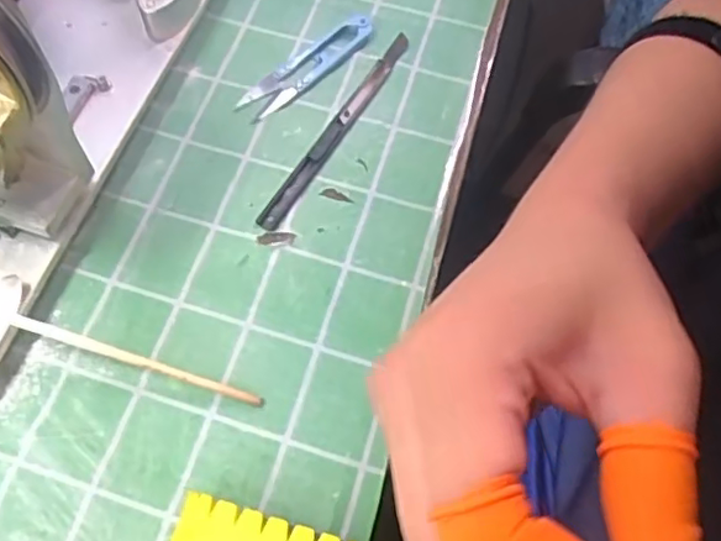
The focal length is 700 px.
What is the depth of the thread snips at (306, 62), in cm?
43.8
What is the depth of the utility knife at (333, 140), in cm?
41.9
